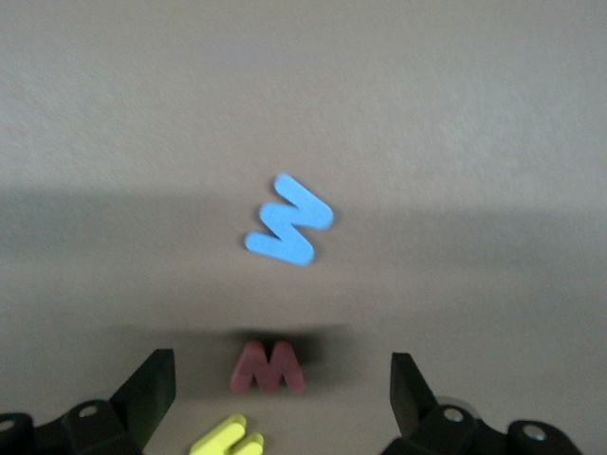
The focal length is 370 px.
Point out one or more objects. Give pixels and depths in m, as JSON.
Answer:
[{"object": "yellow letter", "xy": [229, 440], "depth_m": 0.182}]

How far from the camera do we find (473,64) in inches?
6.85

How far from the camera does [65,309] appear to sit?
0.173 meters

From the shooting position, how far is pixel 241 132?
16.9 cm

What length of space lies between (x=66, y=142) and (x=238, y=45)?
0.088m

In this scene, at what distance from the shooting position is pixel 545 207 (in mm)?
187

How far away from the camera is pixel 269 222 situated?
17.0 centimetres

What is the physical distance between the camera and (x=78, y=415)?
0.102m

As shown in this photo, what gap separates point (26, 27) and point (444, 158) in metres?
0.194

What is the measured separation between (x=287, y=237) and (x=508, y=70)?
0.438 feet

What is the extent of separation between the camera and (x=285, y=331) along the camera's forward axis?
7.27 inches

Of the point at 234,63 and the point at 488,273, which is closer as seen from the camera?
the point at 234,63

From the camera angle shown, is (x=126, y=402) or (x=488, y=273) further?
(x=488, y=273)

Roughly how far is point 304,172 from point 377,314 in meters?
0.080

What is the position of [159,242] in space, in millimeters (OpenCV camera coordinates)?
(-69, 5, 173)

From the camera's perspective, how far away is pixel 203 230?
174 millimetres

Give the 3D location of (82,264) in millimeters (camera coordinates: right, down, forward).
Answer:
(-105, 16, 171)

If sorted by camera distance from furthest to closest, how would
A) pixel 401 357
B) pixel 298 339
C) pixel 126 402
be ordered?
pixel 298 339
pixel 401 357
pixel 126 402
